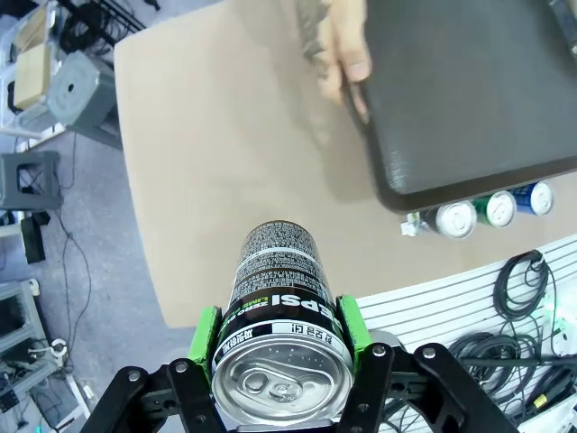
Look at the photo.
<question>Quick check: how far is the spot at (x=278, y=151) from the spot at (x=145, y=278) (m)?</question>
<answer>1.302 m</answer>
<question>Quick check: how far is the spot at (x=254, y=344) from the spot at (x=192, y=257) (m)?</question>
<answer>0.496 m</answer>
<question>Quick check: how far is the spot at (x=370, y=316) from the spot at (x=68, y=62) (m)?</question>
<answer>1.400 m</answer>
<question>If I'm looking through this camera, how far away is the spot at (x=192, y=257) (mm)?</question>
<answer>577 mm</answer>
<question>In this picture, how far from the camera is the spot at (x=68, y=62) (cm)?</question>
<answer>100.2 cm</answer>
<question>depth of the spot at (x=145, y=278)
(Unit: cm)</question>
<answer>155.3 cm</answer>
